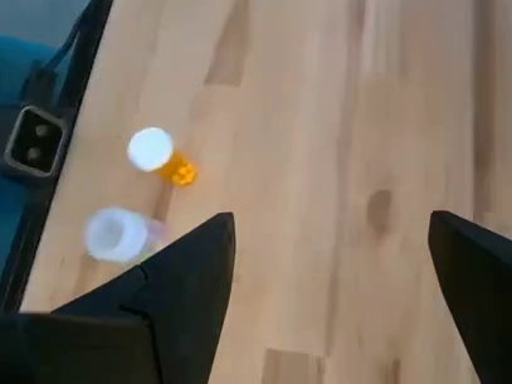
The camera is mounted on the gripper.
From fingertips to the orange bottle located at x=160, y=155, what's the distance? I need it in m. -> Something like 0.175 meters.
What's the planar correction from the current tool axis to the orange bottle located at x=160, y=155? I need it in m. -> The gripper should go 0.097 meters left and 0.032 meters down.
